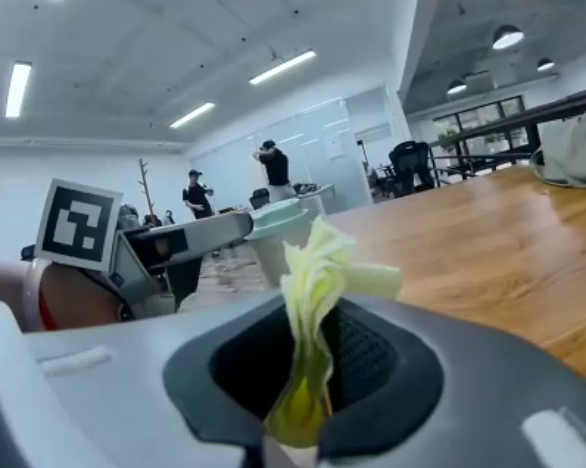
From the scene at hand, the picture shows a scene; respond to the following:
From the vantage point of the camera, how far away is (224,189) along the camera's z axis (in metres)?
5.419

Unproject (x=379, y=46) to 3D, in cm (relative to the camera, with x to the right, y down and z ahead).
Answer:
(166.8, -355.0, 310.6)

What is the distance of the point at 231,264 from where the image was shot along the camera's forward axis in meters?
3.662

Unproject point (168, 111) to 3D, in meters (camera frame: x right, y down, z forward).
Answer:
(-3.172, -2.880, 4.582)

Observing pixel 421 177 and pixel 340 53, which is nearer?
pixel 421 177

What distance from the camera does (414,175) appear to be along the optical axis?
255.8 centimetres

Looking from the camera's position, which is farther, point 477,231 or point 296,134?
point 296,134

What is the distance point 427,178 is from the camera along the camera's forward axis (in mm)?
2482

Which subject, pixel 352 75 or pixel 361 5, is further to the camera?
pixel 352 75

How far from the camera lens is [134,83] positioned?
3232 millimetres

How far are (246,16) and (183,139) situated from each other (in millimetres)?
3725

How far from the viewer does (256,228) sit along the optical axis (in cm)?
25.0

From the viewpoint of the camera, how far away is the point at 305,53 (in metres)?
2.626

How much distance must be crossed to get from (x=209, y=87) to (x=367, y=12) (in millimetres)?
3714

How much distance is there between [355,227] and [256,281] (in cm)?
207.2

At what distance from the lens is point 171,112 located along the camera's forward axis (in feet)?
15.290

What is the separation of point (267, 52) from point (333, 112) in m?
1.835

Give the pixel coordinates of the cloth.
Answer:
(317, 274)
